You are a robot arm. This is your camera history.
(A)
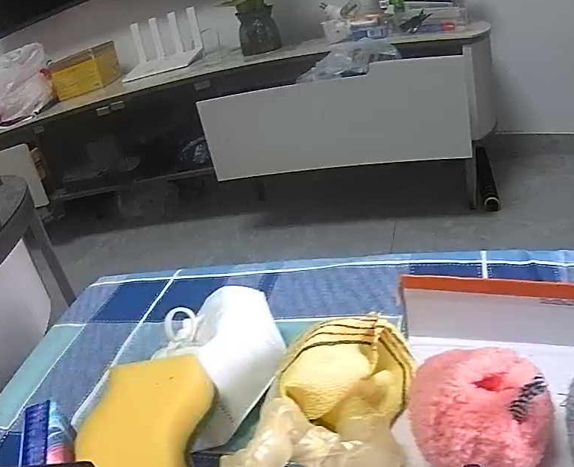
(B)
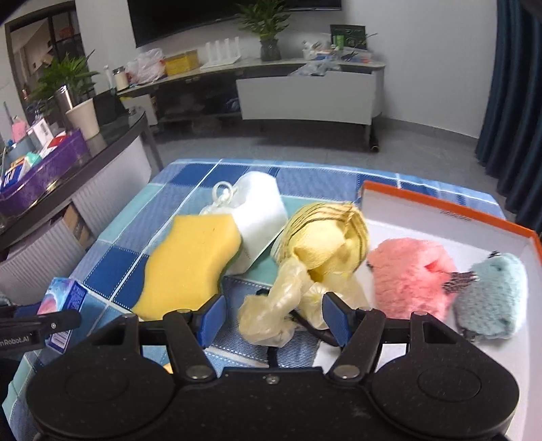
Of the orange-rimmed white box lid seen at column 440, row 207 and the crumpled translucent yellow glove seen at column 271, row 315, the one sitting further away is the orange-rimmed white box lid.
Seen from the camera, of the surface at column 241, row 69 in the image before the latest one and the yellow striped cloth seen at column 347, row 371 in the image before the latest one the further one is the surface at column 241, row 69 in the image before the latest one.
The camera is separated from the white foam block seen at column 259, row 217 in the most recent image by 25 centimeters.
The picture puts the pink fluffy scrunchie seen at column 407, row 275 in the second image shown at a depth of 15 centimeters.
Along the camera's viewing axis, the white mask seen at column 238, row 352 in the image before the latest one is 35 centimeters out.
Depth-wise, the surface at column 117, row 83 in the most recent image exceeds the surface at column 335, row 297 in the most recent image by 114 centimeters.
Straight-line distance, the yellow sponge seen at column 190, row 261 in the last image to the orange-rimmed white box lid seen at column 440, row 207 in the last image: 25 centimeters.
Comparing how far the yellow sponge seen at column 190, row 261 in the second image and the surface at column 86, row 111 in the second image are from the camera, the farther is the surface at column 86, row 111 in the second image.
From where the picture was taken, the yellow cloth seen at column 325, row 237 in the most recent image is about 20 centimeters away.
